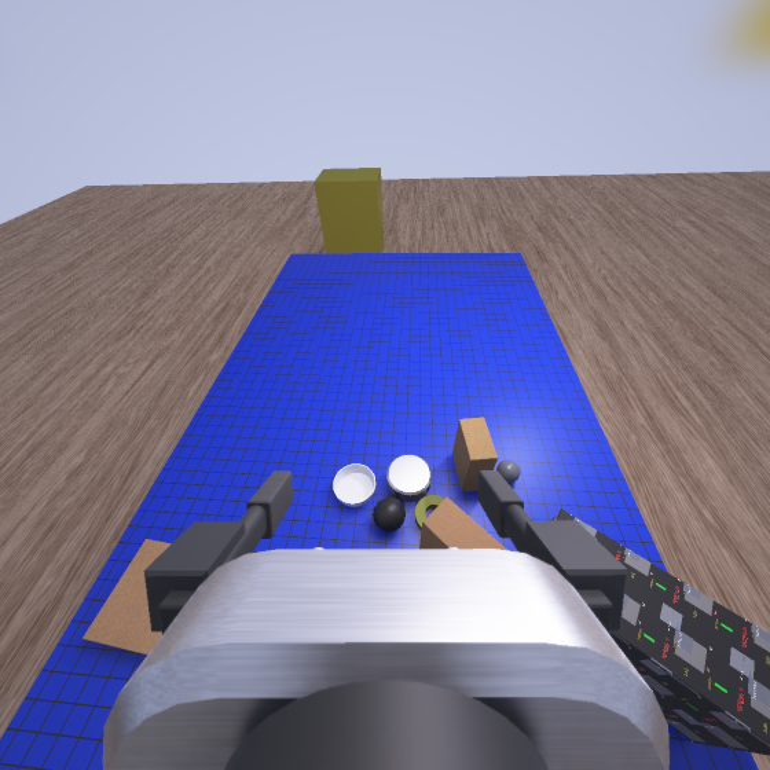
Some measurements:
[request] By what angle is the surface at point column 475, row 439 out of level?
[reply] 0°.
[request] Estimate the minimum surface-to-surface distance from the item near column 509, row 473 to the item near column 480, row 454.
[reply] 2.6 centimetres.
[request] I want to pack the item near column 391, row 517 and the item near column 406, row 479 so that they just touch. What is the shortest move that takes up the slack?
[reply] 1.3 centimetres.
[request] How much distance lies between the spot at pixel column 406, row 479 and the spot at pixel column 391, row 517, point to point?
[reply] 8.4 centimetres.
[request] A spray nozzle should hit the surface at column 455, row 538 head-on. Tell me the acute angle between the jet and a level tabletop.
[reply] 90°.
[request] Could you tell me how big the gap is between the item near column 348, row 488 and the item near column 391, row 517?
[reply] 2.1 centimetres.
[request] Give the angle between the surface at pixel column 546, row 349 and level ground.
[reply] 0°.
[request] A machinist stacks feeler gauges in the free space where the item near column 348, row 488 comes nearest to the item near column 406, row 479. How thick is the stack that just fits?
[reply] 2.2 centimetres.
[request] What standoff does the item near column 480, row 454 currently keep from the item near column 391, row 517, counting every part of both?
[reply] 11.8 centimetres.
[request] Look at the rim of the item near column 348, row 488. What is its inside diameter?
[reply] 7.7 centimetres.
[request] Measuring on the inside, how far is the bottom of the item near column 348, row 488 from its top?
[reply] 2.4 centimetres.
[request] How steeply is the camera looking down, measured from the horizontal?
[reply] 47°.
